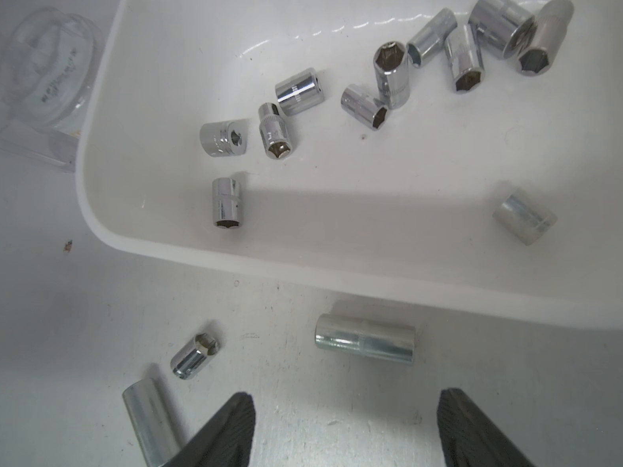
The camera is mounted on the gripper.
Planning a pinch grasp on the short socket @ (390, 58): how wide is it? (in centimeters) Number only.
1.7

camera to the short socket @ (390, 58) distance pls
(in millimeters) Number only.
136

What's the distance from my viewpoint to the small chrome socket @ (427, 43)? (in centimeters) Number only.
14.3

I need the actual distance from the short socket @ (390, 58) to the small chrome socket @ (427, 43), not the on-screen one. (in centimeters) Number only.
2.6

